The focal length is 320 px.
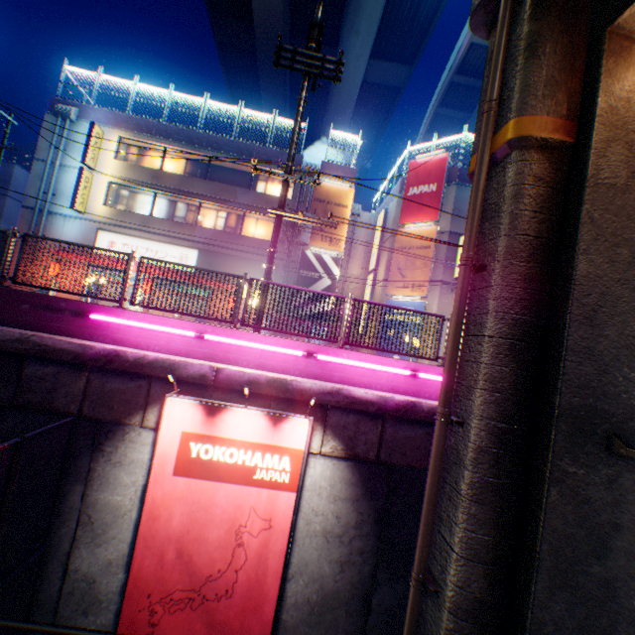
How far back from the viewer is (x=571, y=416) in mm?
4301

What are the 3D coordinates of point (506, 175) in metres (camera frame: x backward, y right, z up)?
(-5.10, 3.04, 2.29)

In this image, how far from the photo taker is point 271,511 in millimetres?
5828

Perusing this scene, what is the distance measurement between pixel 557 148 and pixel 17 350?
9947 millimetres

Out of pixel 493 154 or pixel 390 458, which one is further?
pixel 390 458

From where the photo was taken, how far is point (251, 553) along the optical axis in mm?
5758

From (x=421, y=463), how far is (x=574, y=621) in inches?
118

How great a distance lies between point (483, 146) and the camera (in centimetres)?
535

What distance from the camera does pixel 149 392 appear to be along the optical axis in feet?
20.8

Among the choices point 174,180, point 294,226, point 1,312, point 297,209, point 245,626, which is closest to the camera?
point 245,626

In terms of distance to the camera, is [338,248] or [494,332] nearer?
[494,332]

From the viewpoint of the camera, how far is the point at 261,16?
23938 millimetres

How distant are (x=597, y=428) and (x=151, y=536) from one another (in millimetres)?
7272

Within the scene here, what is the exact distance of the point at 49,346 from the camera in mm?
6039

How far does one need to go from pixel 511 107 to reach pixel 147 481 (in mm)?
9349

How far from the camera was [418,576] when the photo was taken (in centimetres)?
486

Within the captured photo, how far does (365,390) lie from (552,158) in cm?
510

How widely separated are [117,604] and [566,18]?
1288 centimetres

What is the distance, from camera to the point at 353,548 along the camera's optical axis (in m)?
6.61

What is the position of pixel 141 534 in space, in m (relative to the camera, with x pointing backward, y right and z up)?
(-5.60, -3.10, -3.82)

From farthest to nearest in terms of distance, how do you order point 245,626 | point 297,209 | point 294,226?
point 297,209 > point 294,226 > point 245,626

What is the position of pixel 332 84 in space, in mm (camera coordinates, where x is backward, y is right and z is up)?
(-29078, 1408, 21309)

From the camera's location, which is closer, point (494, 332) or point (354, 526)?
point (494, 332)
